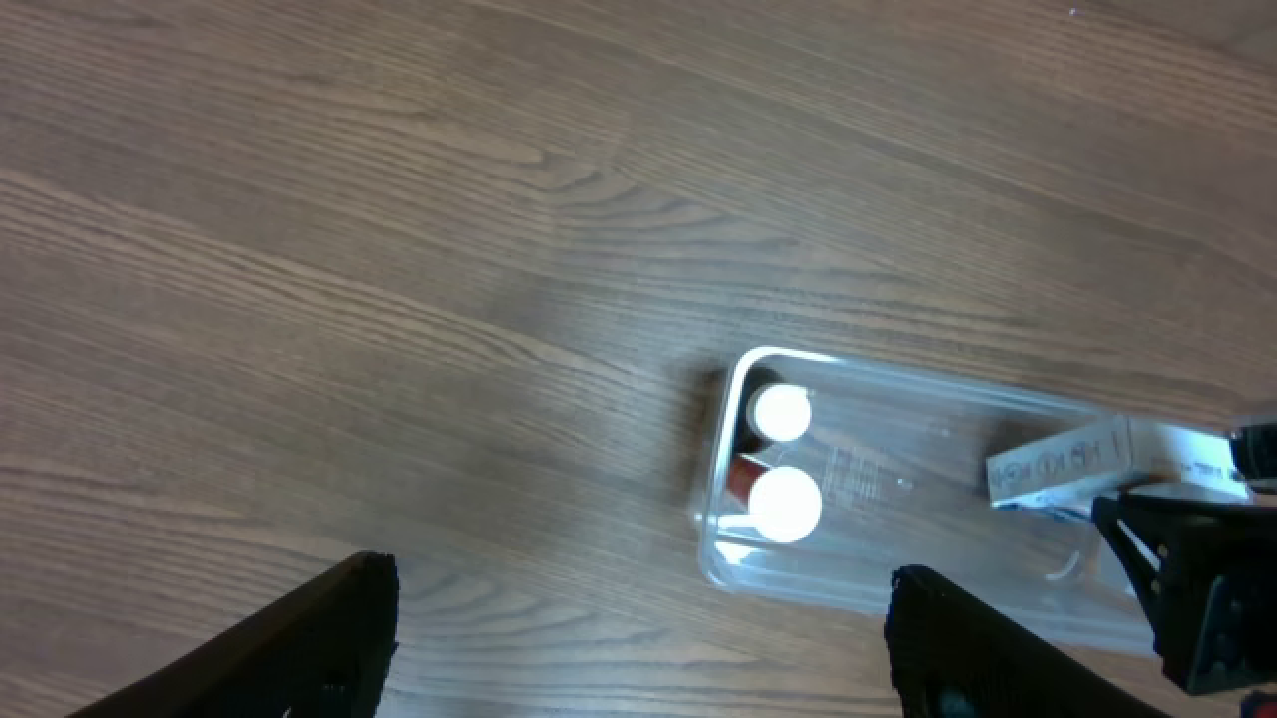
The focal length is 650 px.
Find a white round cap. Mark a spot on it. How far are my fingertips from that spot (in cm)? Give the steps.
Where the fingertips would meet: pixel (636, 591), depth ≈ 9.5 cm
White round cap: pixel (787, 499), depth ≈ 29.9 cm
Forward = object depth - fingertip depth = 29.9 - 9.5 = 20.4 cm
Right of the fingertips ≈ 6.8 cm
Down from the fingertips ≈ 3.0 cm
Total distance = √(forward² + right² + down²) = √(20.4² + 6.8² + 3.0²) = 21.7 cm
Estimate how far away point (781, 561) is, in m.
0.441
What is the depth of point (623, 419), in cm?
43.2
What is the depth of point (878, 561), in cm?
44.9
